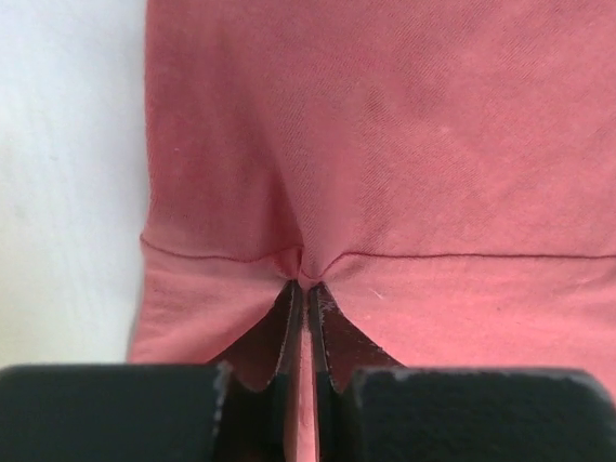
[request] Pixel (x=181, y=114) is how far from the camera?
[reply] In camera coordinates, pixel (x=181, y=114) has a depth of 127 mm.
[request] More than 200 mm between the camera and pixel (x=502, y=150)?
[reply] no
[request] What's the depth of pixel (x=353, y=133) in this frame?
[reply] Pixel (x=353, y=133) is at a depth of 128 mm.
[request] Pixel (x=402, y=135) or pixel (x=88, y=247): which one is nearer the camera?
[reply] Comparing pixel (x=402, y=135) and pixel (x=88, y=247), the smaller distance from the camera belongs to pixel (x=402, y=135).
